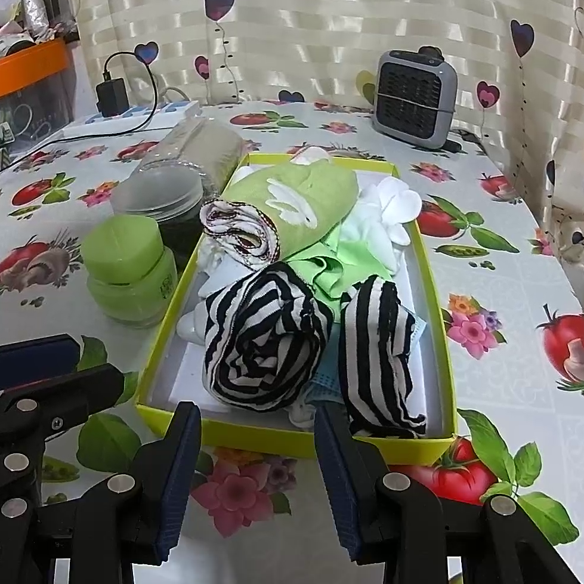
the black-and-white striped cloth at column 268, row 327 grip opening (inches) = 2.3
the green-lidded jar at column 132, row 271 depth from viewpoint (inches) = 8.1
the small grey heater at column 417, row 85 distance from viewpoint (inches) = 14.8
